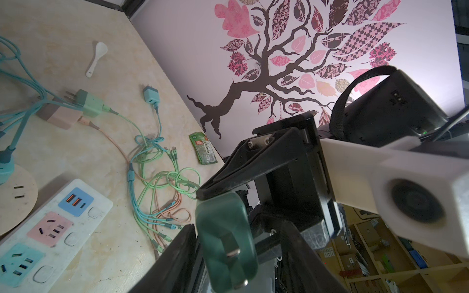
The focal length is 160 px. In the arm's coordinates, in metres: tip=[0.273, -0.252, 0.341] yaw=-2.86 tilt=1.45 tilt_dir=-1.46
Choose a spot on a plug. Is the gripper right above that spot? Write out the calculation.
Plug: at (226, 243)
Where the gripper would land: (235, 233)
Offset right in the image ≈ -0.011 m
Offset up in the image ≈ -0.008 m
Image right, in the arm's axes = (cos(yaw), sin(yaw)) = (cos(-2.86), sin(-2.86)) = (-0.961, -0.278)
Image up, in the arm's axes = (-sin(yaw), cos(yaw)) = (0.278, -0.961)
Move = offset right × image right + offset up × image up = -0.011 × (-0.961, -0.278) + (-0.008) × (0.278, -0.961) = (0.008, 0.011) m
New position = tip + move = (0.273, -0.252) + (0.008, 0.011) = (0.281, -0.241) m
Length of the move = √(0.008² + 0.011²) = 0.014 m
Lined up (within 0.02 m)? 0.014 < 0.02, so yes
